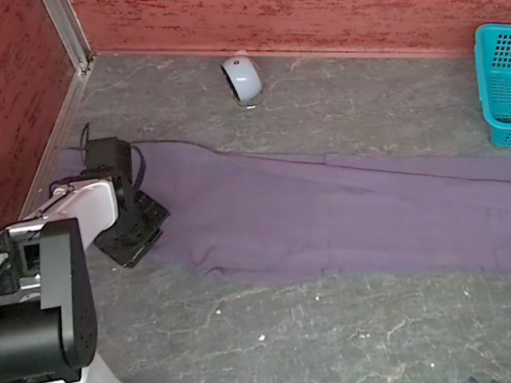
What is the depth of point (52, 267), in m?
0.486
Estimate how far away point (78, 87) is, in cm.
124.7
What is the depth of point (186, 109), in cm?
115.5
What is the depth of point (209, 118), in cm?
113.0
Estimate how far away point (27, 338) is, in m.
0.466
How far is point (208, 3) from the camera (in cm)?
117.0
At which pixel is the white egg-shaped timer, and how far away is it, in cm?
(240, 72), 108.9 cm
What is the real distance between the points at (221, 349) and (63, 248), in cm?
43.7
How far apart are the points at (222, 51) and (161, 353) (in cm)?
64.4
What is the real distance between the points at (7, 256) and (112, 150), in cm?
28.5
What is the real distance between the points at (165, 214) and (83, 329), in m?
0.387
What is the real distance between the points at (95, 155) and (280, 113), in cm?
42.1
